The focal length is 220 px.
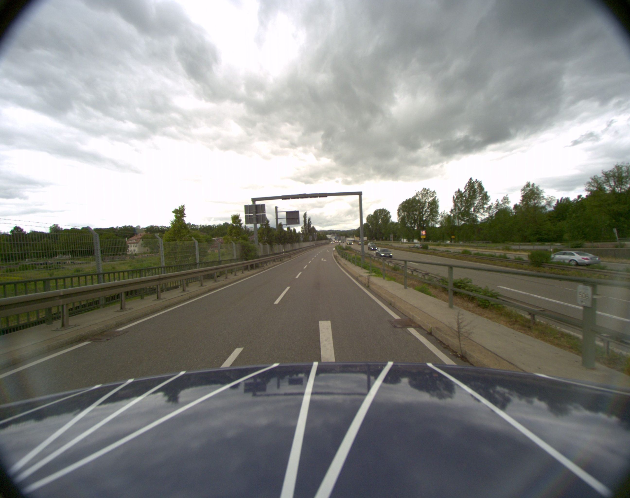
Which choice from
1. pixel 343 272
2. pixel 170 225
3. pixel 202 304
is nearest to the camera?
pixel 202 304

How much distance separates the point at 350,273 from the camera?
14147 millimetres

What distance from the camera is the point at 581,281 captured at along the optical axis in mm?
15835

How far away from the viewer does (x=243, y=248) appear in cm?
1765

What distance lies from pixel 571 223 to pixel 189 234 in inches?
2426

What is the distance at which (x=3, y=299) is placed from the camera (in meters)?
4.22

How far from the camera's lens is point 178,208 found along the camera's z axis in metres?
12.0

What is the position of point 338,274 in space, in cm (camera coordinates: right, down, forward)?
(150, 157, 1490)

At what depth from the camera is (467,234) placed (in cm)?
7825

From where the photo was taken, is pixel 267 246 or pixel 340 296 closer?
pixel 340 296

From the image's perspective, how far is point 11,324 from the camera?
367cm

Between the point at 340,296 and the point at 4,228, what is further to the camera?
the point at 340,296

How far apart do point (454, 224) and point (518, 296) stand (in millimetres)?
71522

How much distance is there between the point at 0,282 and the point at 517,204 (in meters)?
75.6

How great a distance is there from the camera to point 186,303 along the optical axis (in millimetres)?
7587

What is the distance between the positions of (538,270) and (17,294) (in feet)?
96.6

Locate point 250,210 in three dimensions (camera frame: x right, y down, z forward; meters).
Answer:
(-6.98, -4.28, 23.45)

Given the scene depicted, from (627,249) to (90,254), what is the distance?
146 feet

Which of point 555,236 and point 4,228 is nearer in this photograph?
point 4,228

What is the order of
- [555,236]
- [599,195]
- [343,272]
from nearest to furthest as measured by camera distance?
[343,272] → [599,195] → [555,236]

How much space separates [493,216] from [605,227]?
26.5 metres

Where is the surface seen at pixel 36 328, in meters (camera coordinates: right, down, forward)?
(-5.76, 1.57, 4.55)

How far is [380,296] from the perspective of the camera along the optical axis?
24.5 feet
